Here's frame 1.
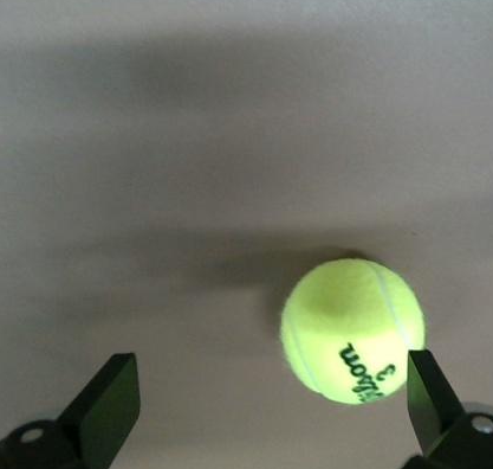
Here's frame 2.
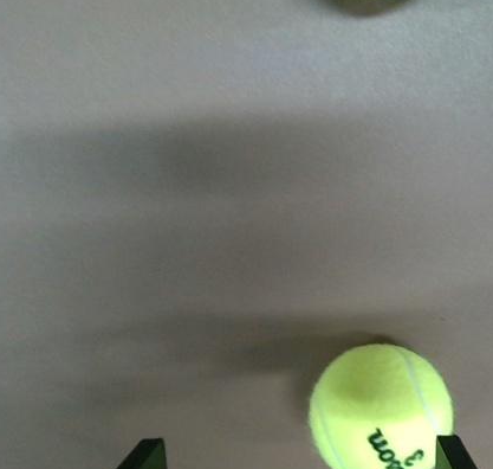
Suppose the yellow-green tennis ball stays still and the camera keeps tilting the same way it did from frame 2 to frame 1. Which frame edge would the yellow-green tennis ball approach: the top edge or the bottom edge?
the top edge
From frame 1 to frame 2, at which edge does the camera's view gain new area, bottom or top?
top
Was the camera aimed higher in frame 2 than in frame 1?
yes
